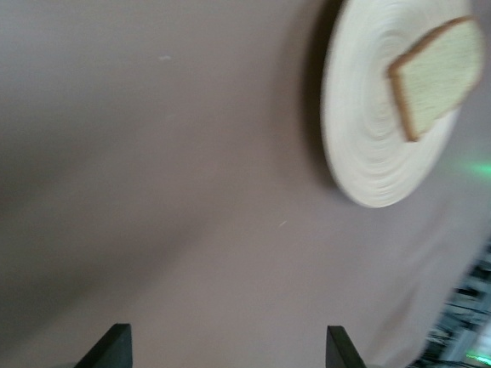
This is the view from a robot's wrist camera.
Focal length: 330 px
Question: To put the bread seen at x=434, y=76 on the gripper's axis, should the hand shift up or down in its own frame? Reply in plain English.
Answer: In the tool frame, the vertical direction toward the bread seen at x=434, y=76 is up.

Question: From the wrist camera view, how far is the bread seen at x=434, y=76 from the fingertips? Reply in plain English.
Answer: The distance from the fingertips to the bread seen at x=434, y=76 is 43.3 centimeters.

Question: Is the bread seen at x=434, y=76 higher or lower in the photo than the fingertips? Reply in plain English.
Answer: The bread seen at x=434, y=76 is higher in the photo.

